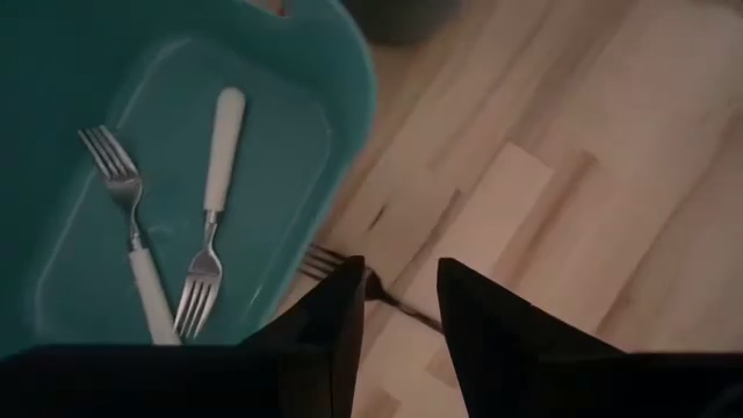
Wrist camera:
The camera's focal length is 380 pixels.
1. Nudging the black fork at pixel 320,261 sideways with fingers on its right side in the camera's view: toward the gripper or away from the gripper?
away from the gripper
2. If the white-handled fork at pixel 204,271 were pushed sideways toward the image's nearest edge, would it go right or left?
left
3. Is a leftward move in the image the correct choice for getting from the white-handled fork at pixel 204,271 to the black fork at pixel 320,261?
no
